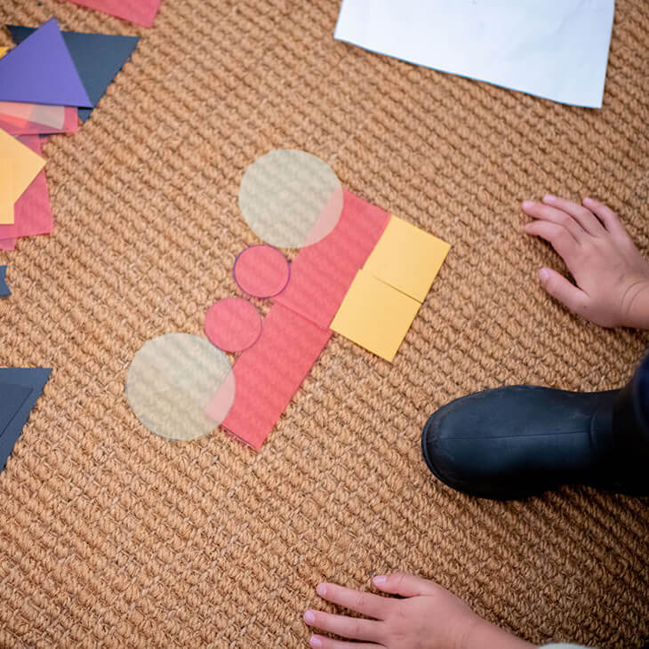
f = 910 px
(1) What's the distance to the dark navy paper triangle at x=91, y=59 from the camera position?
[A] 75.8 in
[B] 28.5 in
[C] 17.5 in
[D] 46.5 in
Solution: [B]
(2) What depth does the camera see the red rectangular paper at x=273, y=373 at?
[A] 27.3 in
[B] 54.3 in
Solution: [A]
(3) What is the direct line distance between the yellow square paper at x=375, y=316 and the spot at pixel x=29, y=444?
[A] 10.9 in
[B] 17.6 in
Solution: [A]
(4) how far between the translucent beige circle at x=180, y=386 and the red rectangular paper at x=273, y=373
[A] 1.3 in
[B] 0.6 in
[C] 2.8 in
Solution: [C]
(5) Guess how far the yellow square paper at x=375, y=316 is from the lens.
[A] 27.6 in
[B] 15.8 in
Solution: [A]
(6) I want to know how far the spot at pixel x=160, y=321 is from the dark navy paper triangle at x=91, y=59.
[A] 8.6 in
[B] 5.3 in
[C] 3.3 in
[D] 13.9 in
Solution: [A]
(7) Less than 14 in between the lens and the translucent beige circle at x=180, y=386?
[A] Yes
[B] No
Solution: [B]
